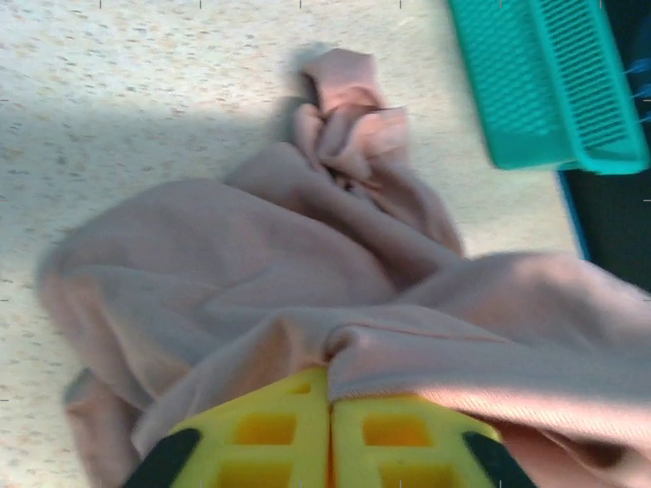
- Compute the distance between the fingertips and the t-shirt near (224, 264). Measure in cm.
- approx. 11.8 cm
